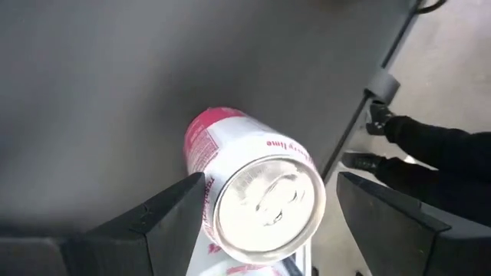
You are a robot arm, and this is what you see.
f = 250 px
* **EE-frame delta to the pink can at pixel (253, 188):** 0.7 cm to the left, then 0.3 cm down, then 0.2 cm forward
